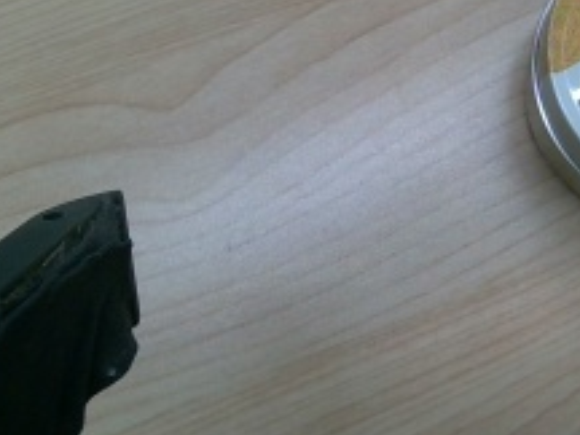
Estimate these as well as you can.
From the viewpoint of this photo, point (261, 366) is 14.0 centimetres away.
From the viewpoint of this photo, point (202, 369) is 14.3 centimetres away.
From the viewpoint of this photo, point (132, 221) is 15.3 centimetres away.
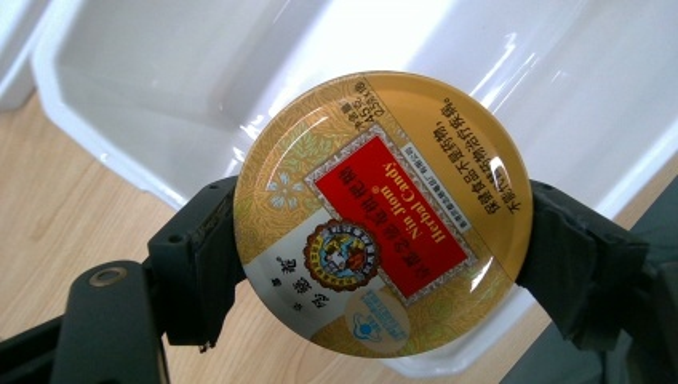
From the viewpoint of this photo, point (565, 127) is 22.8 centimetres away.
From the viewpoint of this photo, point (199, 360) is 26.5 centimetres away.
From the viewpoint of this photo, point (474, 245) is 7.1 centimetres away.
